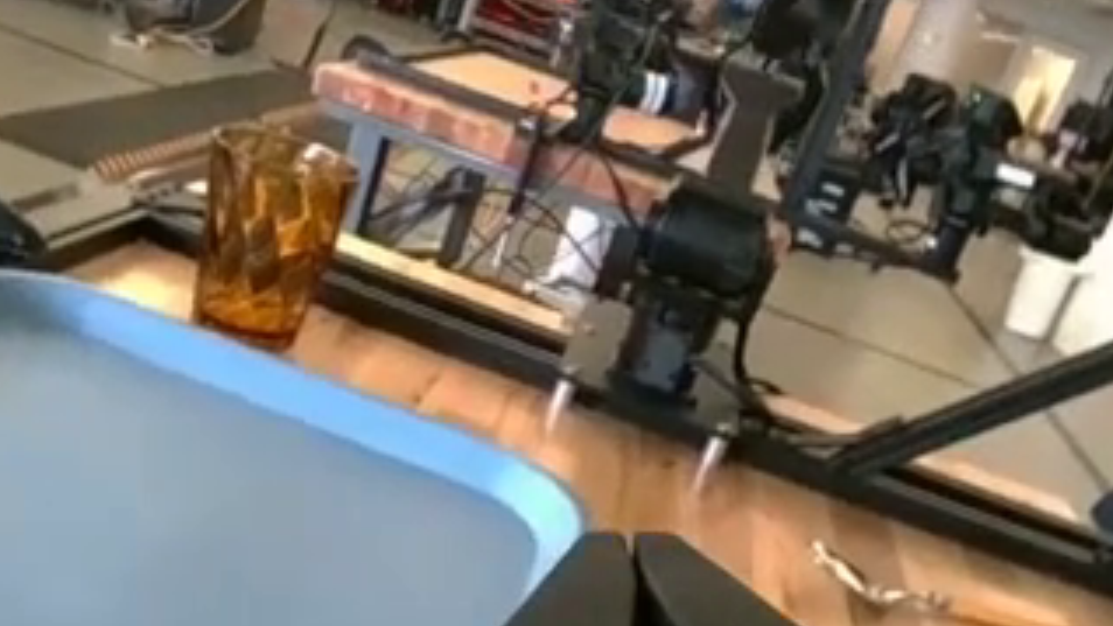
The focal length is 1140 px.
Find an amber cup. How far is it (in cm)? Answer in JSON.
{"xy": [285, 183], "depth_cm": 67.2}
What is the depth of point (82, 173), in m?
3.54
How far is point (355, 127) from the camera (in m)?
1.81
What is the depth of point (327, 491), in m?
0.55
